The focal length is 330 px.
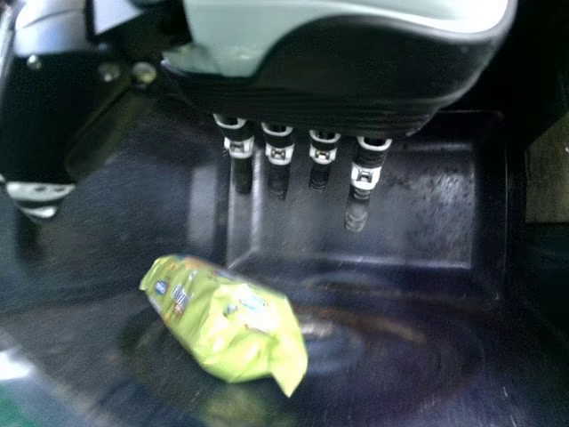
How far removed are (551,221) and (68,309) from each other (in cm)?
31.7

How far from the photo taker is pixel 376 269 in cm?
34.6

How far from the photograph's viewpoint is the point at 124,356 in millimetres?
139

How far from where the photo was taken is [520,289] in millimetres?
233

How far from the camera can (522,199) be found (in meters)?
0.24

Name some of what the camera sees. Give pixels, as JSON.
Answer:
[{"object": "biscuit packet", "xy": [232, 322]}]

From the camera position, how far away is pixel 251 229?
400 millimetres

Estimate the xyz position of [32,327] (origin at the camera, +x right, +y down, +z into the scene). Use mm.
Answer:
(-158, 68, 142)

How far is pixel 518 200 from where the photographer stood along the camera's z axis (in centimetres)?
24.8

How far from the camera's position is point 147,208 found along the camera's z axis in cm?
28.6

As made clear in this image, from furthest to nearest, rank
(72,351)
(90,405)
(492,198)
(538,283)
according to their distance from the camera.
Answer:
1. (492,198)
2. (538,283)
3. (72,351)
4. (90,405)

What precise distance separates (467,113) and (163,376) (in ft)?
1.09

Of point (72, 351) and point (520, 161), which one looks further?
point (520, 161)

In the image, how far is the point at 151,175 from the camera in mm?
292

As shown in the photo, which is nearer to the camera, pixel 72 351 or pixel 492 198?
pixel 72 351

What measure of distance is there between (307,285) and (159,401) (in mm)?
242

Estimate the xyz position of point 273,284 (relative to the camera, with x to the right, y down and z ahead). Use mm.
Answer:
(-39, 81, 348)

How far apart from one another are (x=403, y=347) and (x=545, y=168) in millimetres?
147
